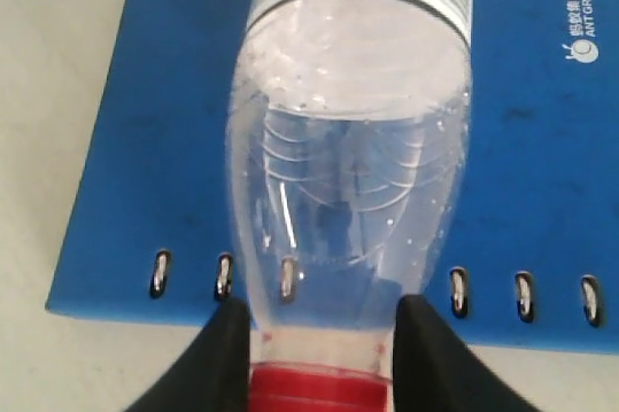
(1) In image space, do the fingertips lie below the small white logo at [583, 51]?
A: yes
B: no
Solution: A: yes
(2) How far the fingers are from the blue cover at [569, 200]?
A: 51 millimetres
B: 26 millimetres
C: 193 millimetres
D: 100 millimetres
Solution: D: 100 millimetres
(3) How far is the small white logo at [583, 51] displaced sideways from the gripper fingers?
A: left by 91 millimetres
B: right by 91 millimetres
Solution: B: right by 91 millimetres
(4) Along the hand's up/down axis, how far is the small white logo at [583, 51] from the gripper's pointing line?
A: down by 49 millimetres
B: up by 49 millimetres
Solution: B: up by 49 millimetres
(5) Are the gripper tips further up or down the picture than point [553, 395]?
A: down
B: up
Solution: B: up
